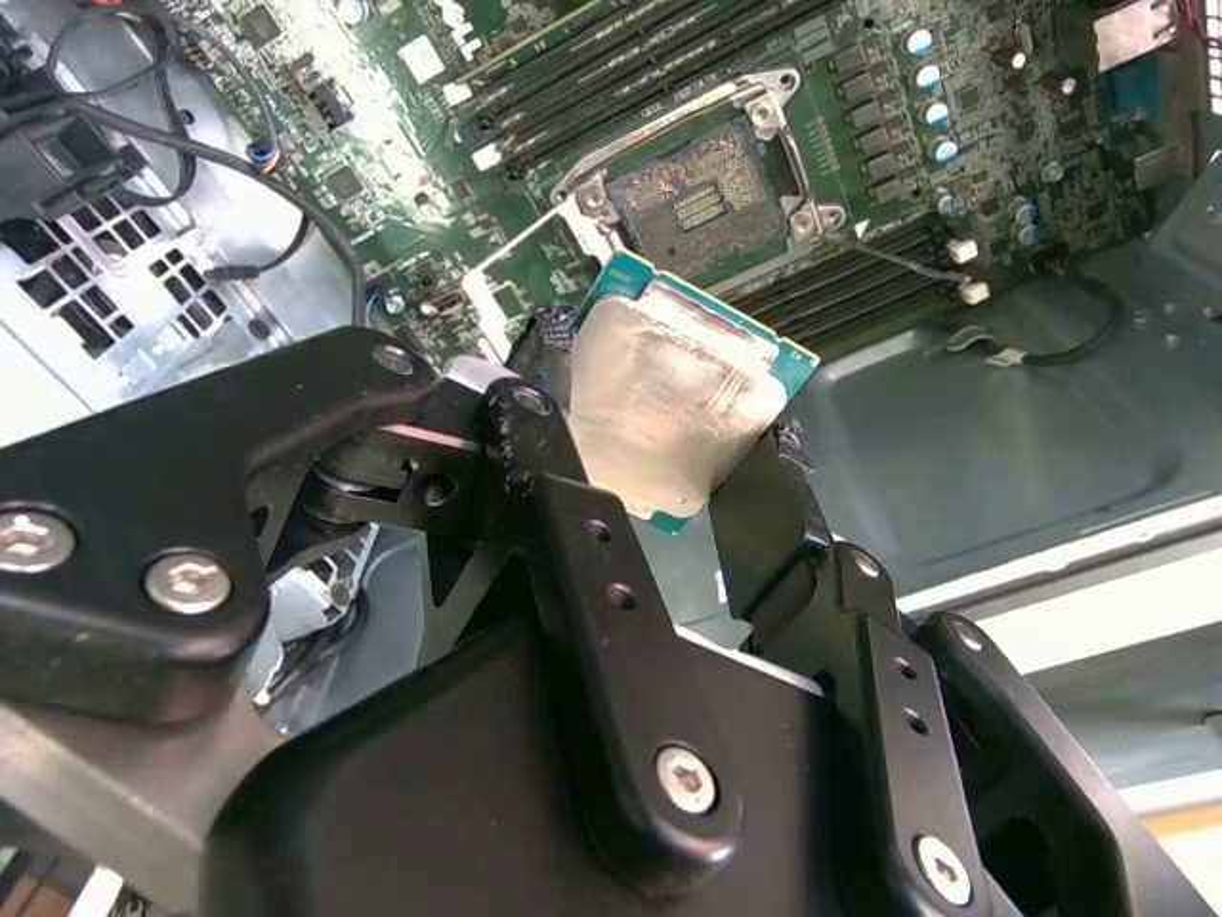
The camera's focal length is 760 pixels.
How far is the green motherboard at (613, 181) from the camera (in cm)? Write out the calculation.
Real size ≈ 32.4 cm
Edge pixels: (283, 181), (1146, 181)
Apparent size = 1146 - 283 = 863 px
Distance from the camera = focal length · real size / apparent size = 760 · 32.4 / 863 = 28.5 cm
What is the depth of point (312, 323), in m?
0.352
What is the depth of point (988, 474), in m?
0.257
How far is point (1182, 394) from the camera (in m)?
0.238
